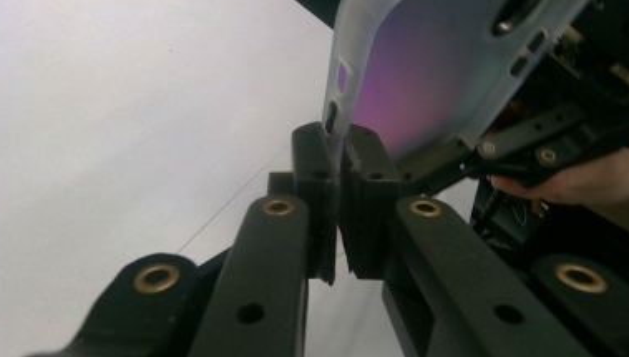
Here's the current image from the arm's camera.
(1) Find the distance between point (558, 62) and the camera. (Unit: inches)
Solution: roughly 6.5 inches
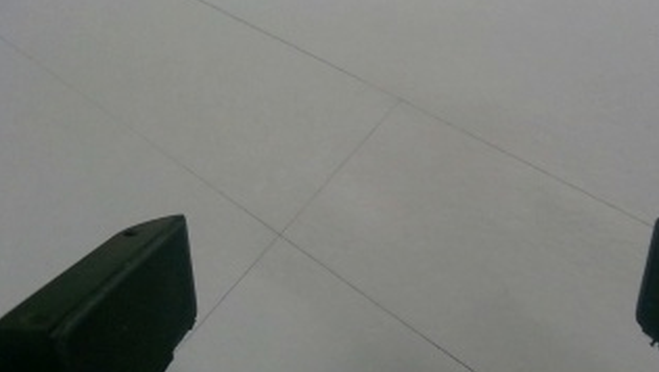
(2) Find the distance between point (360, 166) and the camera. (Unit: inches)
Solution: roughly 8.5 inches
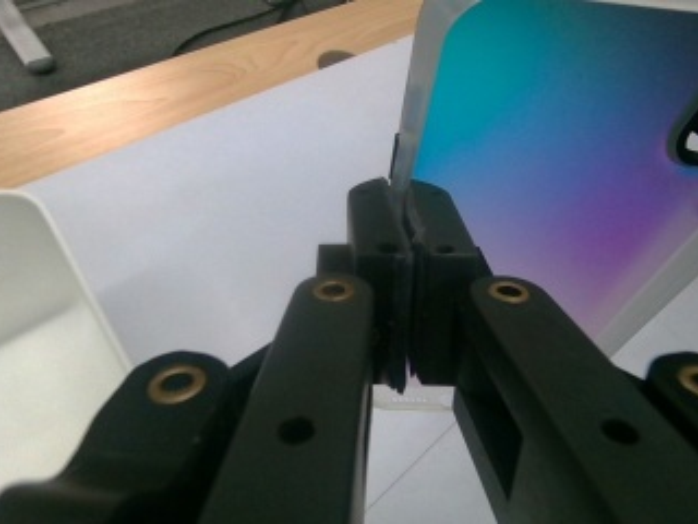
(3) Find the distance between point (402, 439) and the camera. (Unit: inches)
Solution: roughly 10.8 inches
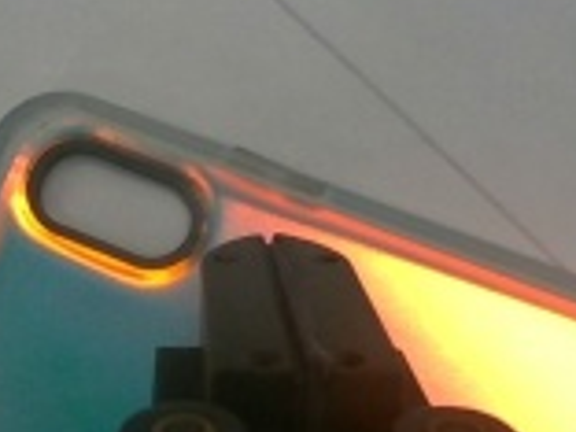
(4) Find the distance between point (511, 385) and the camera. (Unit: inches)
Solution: roughly 4.7 inches
